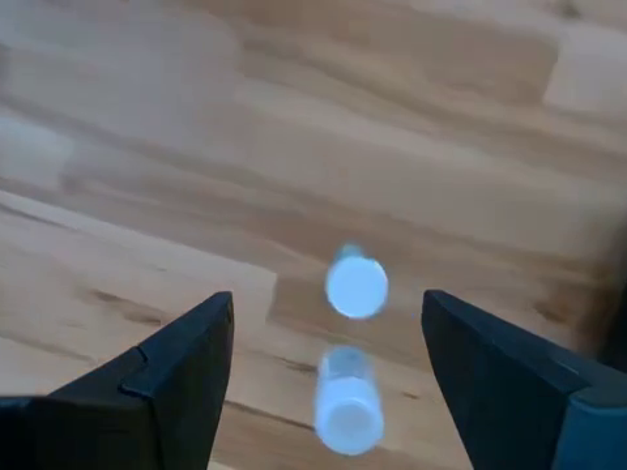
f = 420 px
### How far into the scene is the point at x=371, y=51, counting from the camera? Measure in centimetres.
about 23.6 cm

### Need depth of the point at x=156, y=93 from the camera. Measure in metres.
about 0.243 m

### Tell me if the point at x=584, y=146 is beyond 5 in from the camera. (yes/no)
yes

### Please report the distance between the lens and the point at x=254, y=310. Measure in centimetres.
about 25.6 cm

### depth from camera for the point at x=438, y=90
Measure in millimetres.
about 237 mm

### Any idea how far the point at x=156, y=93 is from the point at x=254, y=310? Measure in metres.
about 0.141 m

